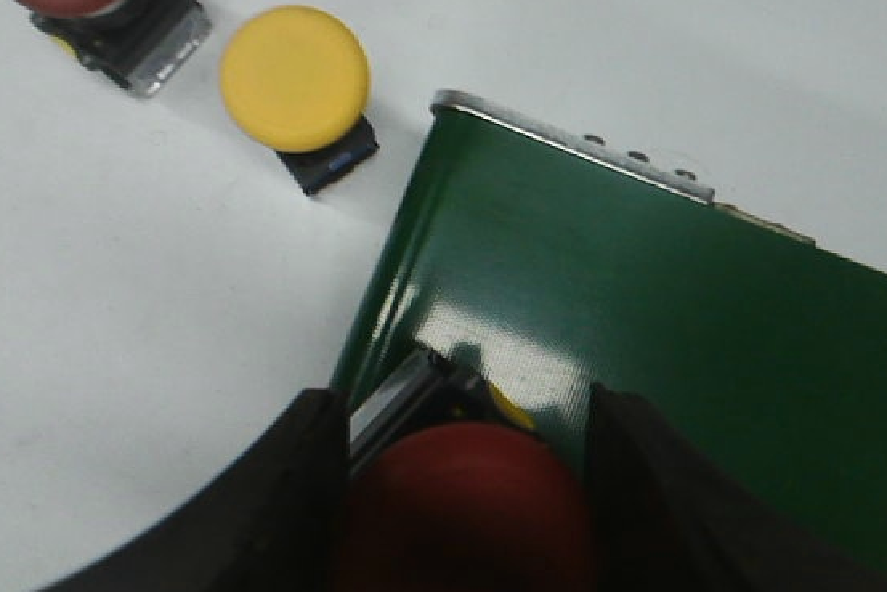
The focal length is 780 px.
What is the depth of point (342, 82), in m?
0.203
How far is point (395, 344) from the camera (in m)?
0.206
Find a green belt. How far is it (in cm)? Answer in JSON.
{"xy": [725, 364], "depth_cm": 21.4}
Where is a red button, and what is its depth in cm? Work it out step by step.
Position in the image: (464, 557)
Opposite edges: (332, 553), (592, 553)
Apparent size = 592 - 332 = 260 px
Real size: about 3.6 cm
Distance = focal length * real size / apparent size = 780 * 3.6 / 260 = 10.8 cm
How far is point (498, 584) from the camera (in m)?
0.107
